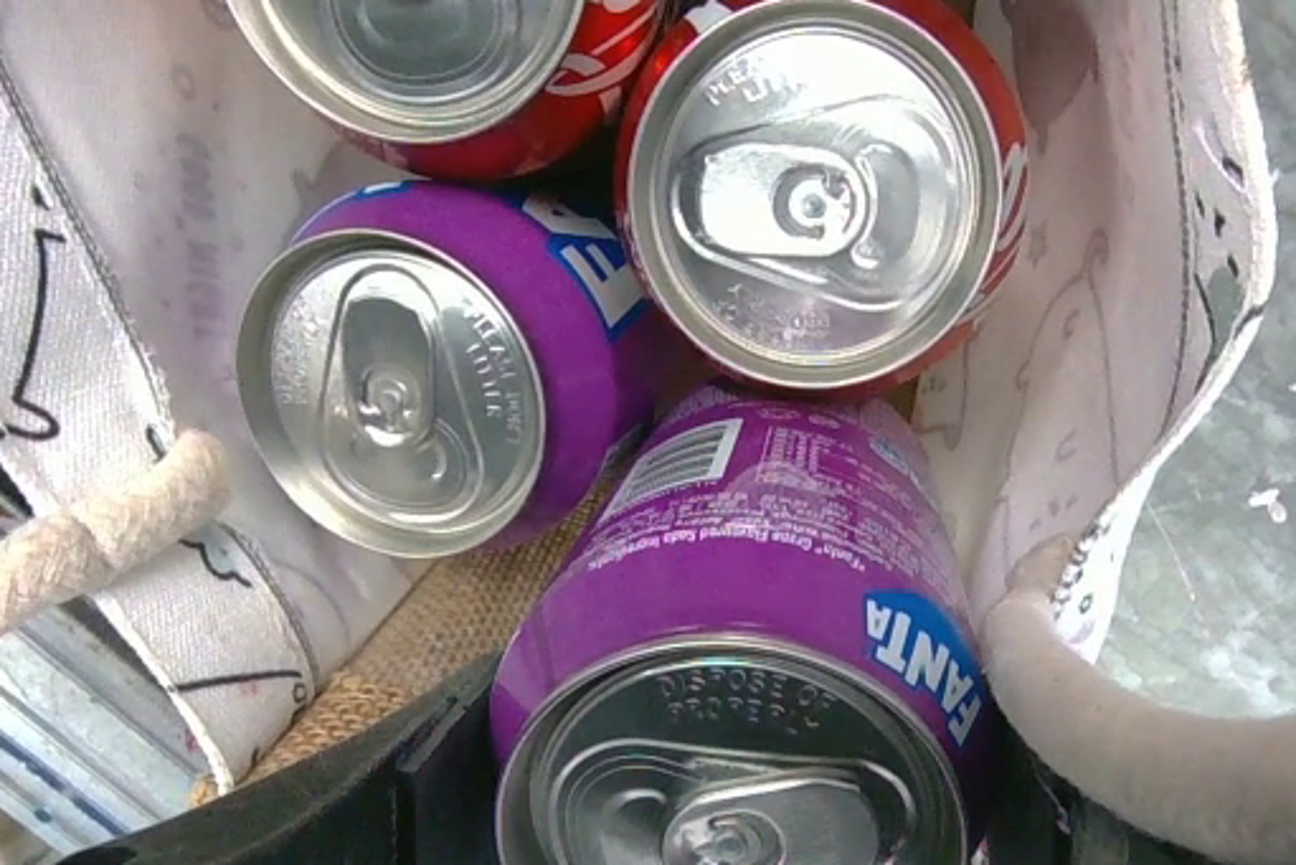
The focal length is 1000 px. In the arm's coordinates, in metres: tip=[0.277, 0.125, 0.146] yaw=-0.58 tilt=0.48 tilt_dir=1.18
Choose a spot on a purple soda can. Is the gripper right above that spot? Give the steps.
Purple soda can: pixel (744, 714)
Going straight down, the gripper lands at: (774, 668)
Offset right in the image ≈ 0.002 m
Offset up in the image ≈ 0.018 m (as if seen from straight overhead; perspective puts the point's pixel below the landing spot)
Image right, in the arm's axes = (cos(yaw), sin(yaw)) = (cos(-0.58), sin(-0.58)) = (0.836, -0.548)
Image up, in the arm's axes = (-sin(yaw), cos(yaw)) = (0.548, 0.836)
Move = offset right × image right + offset up × image up = 0.002 × (0.836, -0.548) + 0.018 × (0.548, 0.836) = (0.012, 0.014) m
Target = tip + move = (0.277, 0.125) + (0.012, 0.014) = (0.289, 0.139) m
Distance to move = √(0.012² + 0.014²) = 0.018 m
Lined up (within 0.02 m)? 0.018 < 0.02, so yes
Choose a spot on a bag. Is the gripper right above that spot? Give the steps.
Bag: pixel (143, 163)
Going straight down, the gripper lands at: (774, 668)
Offset right in the image ≈ -0.114 m
Offset up in the image ≈ 0.068 m
Image right, in the arm's axes = (cos(yaw), sin(yaw)) = (cos(-0.58), sin(-0.58)) = (0.836, -0.548)
Image up, in the arm's axes = (-sin(yaw), cos(yaw)) = (0.548, 0.836)
Move = offset right × image right + offset up × image up = -0.114 × (0.836, -0.548) + 0.068 × (0.548, 0.836) = (-0.058, 0.119) m
Target = tip + move = (0.277, 0.125) + (-0.058, 0.119) = (0.219, 0.244) m
Distance to move = √((-0.058)² + 0.119²) = 0.132 m
Lined up (within 0.02 m)? 0.132 ≥ 0.02, so no
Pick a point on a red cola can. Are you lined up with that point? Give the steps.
Red cola can: pixel (822, 168)
Going straight down, the gripper lands at: (774, 668)
Offset right in the image ≈ 0.004 m
Offset up in the image ≈ 0.068 m
Image right, in the arm's axes = (cos(yaw), sin(yaw)) = (cos(-0.58), sin(-0.58)) = (0.836, -0.548)
Image up, in the arm's axes = (-sin(yaw), cos(yaw)) = (0.548, 0.836)
Move = offset right × image right + offset up × image up = 0.004 × (0.836, -0.548) + 0.068 × (0.548, 0.836) = (0.041, 0.055) m
Target = tip + move = (0.277, 0.125) + (0.041, 0.055) = (0.318, 0.180) m
Distance to move = √(0.041² + 0.055²) = 0.069 m
Lined up (within 0.02 m)? 0.069 ≥ 0.02, so no
